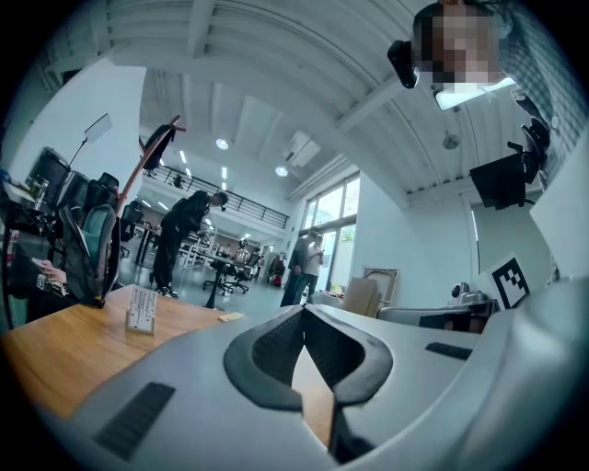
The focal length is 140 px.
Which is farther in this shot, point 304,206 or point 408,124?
point 304,206

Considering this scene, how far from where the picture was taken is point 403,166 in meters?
1.733

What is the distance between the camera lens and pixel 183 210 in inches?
51.03

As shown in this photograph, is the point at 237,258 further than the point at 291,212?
No

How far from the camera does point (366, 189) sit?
333.0 centimetres

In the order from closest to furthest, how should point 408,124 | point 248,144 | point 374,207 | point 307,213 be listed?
point 408,124 → point 374,207 → point 248,144 → point 307,213

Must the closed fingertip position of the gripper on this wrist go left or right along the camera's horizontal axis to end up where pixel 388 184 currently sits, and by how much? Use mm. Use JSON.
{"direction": "right", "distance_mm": 1377}

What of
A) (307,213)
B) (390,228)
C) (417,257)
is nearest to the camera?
(417,257)

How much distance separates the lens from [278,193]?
20.680ft

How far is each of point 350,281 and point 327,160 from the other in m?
4.045

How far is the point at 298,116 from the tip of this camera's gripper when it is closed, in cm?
175.2

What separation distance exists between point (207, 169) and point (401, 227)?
6.751 metres

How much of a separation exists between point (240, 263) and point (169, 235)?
917mm

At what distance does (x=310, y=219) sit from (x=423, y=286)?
174.66 inches

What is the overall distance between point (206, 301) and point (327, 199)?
4780mm

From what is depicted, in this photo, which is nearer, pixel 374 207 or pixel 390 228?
pixel 390 228

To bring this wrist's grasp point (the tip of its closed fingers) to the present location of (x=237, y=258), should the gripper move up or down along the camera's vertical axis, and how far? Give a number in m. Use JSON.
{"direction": "down", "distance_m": 0.239}

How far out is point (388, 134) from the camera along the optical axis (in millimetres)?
1358

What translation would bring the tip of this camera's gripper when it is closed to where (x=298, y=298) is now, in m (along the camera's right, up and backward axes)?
(-0.032, -1.093, -2.283)

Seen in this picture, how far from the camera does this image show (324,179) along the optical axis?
15.999ft

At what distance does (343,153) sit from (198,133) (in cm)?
575.3

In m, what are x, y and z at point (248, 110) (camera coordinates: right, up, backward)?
(-1.494, 3.658, -3.126)

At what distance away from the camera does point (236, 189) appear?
18.009ft

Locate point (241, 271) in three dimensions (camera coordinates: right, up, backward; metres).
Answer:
(-1.316, -0.823, -2.948)

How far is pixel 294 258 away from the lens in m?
2.453

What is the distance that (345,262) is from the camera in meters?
3.492

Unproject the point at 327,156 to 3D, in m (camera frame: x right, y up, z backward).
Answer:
(0.937, 2.722, -4.389)
